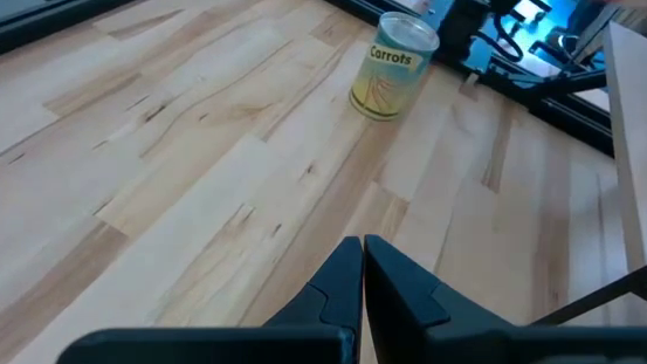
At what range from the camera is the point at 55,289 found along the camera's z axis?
0.810ft

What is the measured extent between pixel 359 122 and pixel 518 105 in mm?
280

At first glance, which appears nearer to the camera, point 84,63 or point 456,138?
point 84,63

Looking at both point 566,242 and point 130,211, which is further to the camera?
point 566,242

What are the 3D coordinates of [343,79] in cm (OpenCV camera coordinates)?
(2.5, -13.0, 48.0)

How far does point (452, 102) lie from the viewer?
514 mm

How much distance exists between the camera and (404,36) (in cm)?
38.7

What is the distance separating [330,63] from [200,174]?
24.6 cm

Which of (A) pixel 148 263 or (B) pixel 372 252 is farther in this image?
(A) pixel 148 263

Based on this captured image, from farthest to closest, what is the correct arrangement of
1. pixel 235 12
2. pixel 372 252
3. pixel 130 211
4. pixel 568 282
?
pixel 235 12, pixel 568 282, pixel 130 211, pixel 372 252

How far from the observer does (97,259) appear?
26.6 centimetres

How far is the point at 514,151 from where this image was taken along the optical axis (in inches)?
19.06

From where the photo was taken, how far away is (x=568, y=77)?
526mm

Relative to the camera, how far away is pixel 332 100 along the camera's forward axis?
0.447 m

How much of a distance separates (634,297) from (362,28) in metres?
0.477

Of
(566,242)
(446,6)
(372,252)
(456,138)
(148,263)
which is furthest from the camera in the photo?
(446,6)

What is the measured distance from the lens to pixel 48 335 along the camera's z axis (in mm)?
231

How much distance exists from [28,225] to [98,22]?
0.258 metres

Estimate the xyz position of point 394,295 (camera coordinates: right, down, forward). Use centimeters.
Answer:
(1.4, 2.2, 7.2)

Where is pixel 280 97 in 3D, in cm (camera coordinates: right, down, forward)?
(-4.8, -9.4, 42.4)

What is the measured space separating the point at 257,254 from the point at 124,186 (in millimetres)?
121

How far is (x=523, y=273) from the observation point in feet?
1.193

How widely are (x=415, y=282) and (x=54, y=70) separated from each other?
1.361 ft
